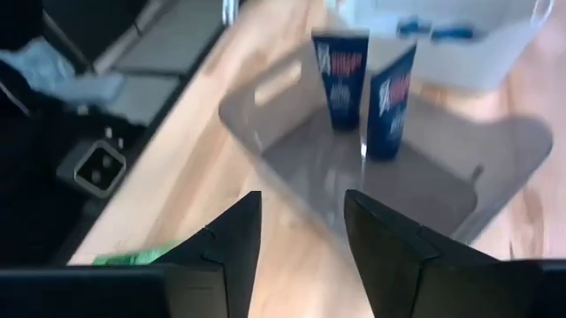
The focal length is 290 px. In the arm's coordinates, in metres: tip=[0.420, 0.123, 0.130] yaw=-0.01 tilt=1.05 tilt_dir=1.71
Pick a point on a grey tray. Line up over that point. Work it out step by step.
Grey tray: pixel (495, 172)
Where the gripper would land: (340, 292)
Error right in the image ≈ 0.124 m
Error up in the image ≈ 0.069 m
Image right, in the arm's axes = (cos(yaw), sin(yaw)) = (cos(-0.01), sin(-0.01)) = (1.000, -0.010)
Image up, in the arm's axes = (-sin(yaw), cos(yaw)) = (0.010, 1.000)
Move = error right × image right + error up × image up = 0.124 × (1.000, -0.010) + 0.069 × (0.010, 1.000) = (0.125, 0.068) m
Target = tip + move = (0.420, 0.123) + (0.125, 0.068) = (0.545, 0.191) m
Distance to move = √(0.125² + 0.068²) = 0.142 m
Already lined up (within 0.02 m)? 0.142 ≥ 0.02, so no
